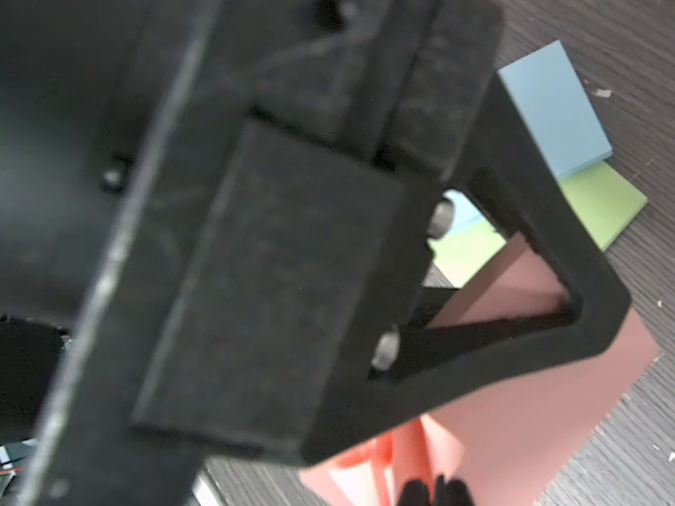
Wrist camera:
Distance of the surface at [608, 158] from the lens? From the lens, the surface at [608, 158] is about 19.7 centimetres away.
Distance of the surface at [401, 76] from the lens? From the lens, the surface at [401, 76] is about 5.2 centimetres away.
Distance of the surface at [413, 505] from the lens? From the lens, the surface at [413, 505] is about 8.7 centimetres away.
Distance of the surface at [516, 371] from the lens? From the lens, the surface at [516, 371] is about 10.6 centimetres away.
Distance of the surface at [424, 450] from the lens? From the lens, the surface at [424, 450] is about 11.3 centimetres away.
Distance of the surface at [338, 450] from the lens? From the lens, the surface at [338, 450] is about 9.1 centimetres away.
